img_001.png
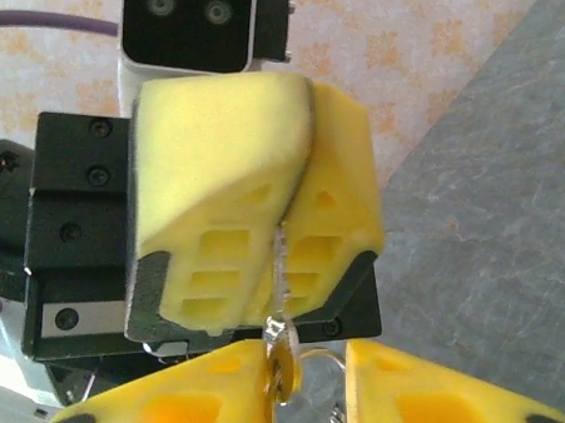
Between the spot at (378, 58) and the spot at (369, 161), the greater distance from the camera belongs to the spot at (378, 58).
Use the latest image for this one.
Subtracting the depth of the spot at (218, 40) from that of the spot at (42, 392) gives eleven centimetres.
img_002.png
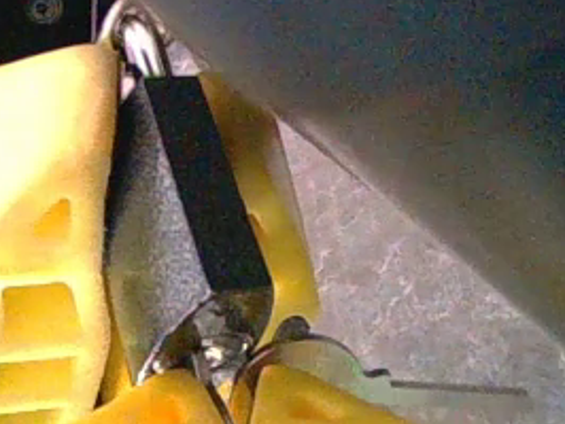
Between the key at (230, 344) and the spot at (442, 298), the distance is fourteen centimetres.
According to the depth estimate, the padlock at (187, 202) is nine centimetres from the camera.
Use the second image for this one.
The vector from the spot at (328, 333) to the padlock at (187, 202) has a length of twenty-one centimetres.
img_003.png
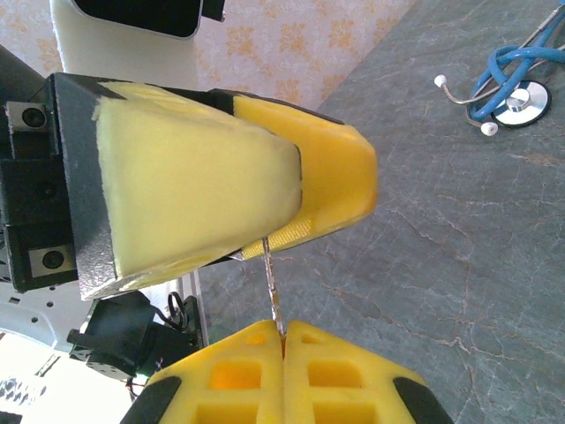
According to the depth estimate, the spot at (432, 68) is forty-four centimetres from the camera.
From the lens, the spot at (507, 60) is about thirty-two centimetres away.
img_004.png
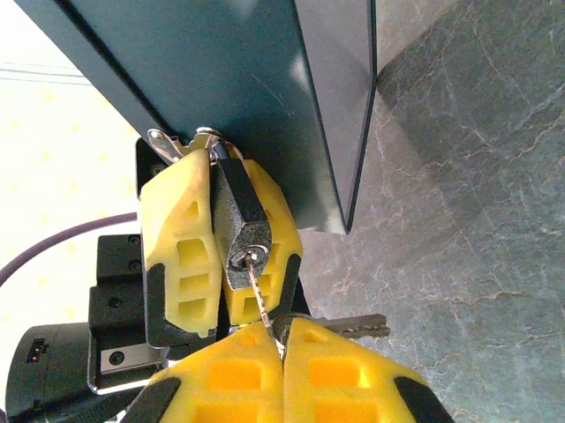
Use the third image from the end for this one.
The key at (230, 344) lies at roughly ten centimetres from the camera.
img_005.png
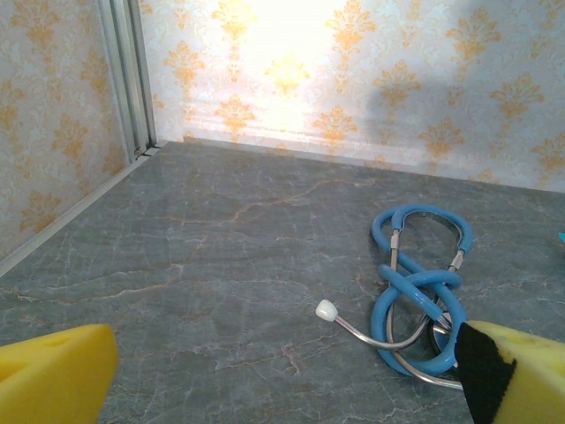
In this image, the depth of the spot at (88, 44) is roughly forty-one centimetres.
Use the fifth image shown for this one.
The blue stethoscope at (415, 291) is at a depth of twenty-two centimetres.
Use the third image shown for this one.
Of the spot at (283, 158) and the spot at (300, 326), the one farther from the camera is the spot at (300, 326).
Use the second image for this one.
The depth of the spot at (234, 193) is nine centimetres.
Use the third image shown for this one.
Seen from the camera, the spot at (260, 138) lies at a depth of six centimetres.
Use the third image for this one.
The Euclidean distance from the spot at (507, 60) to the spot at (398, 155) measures thirteen centimetres.
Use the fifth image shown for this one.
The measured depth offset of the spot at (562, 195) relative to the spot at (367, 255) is eleven centimetres.
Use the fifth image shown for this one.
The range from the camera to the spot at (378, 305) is twenty-three centimetres.
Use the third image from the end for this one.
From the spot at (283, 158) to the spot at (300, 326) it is five centimetres.
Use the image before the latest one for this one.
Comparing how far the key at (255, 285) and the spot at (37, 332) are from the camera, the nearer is the key at (255, 285).
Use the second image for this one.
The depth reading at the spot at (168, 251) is nine centimetres.
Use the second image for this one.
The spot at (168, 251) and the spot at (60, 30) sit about eleven centimetres from each other.
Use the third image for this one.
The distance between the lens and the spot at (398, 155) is forty centimetres.
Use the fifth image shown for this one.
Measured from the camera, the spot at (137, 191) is thirty-seven centimetres away.
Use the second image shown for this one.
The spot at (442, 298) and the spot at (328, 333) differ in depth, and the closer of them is the spot at (442, 298).
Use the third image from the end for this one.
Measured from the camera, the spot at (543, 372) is twenty-one centimetres away.
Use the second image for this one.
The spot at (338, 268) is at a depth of twenty-nine centimetres.
